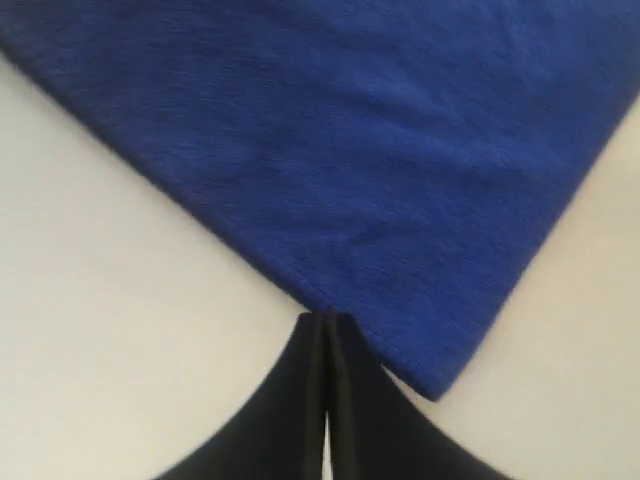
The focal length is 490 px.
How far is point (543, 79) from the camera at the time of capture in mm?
262

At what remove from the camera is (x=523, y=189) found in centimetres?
25.0

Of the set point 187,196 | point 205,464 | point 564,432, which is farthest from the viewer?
point 564,432

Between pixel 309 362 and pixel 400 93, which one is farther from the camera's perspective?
pixel 400 93

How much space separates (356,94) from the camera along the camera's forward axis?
22.8 cm

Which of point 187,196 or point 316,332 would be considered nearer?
point 316,332

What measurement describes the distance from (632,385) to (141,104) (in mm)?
299

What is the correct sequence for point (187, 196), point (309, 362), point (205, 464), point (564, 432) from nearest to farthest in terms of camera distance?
point (205, 464) → point (309, 362) → point (187, 196) → point (564, 432)

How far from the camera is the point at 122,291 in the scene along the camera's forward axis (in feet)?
0.667

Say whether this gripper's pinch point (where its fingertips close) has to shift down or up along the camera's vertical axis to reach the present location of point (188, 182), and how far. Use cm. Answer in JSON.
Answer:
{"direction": "up", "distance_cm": 4.6}

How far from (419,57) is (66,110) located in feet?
0.522

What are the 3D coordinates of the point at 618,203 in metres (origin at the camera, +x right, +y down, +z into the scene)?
(0.173, -0.008, 0.286)

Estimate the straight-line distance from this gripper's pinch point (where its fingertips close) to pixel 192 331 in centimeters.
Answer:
10.9

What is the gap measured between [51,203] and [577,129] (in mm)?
258

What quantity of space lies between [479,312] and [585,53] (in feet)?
0.511

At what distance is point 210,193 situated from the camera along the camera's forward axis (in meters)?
0.205

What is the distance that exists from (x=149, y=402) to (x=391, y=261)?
0.119m

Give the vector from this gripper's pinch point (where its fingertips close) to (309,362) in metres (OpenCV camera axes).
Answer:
(-0.003, -0.005, -0.029)

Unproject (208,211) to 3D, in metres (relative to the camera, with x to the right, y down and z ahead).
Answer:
(-0.045, -0.003, 0.204)

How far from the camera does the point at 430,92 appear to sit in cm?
24.1

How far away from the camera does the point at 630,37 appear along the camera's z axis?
0.934 feet

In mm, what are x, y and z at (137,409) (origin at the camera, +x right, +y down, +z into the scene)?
(-74, 78, 203)

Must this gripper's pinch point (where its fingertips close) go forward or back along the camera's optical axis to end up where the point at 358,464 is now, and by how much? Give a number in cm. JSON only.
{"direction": "back", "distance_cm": 5.8}

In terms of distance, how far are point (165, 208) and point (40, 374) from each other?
0.079 metres

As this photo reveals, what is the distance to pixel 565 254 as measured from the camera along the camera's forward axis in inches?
10.79

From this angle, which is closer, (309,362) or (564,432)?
(309,362)

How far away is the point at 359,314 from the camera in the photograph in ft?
0.711
